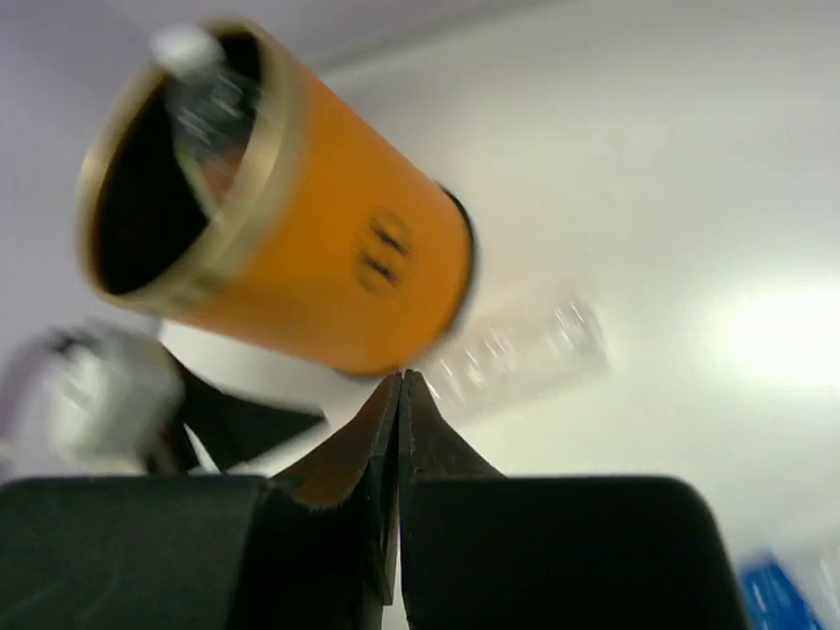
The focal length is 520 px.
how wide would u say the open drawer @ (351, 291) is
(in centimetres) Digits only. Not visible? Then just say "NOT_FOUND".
NOT_FOUND
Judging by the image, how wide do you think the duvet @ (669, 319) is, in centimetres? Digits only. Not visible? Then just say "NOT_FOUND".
NOT_FOUND
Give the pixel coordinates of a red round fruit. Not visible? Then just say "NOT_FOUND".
NOT_FOUND
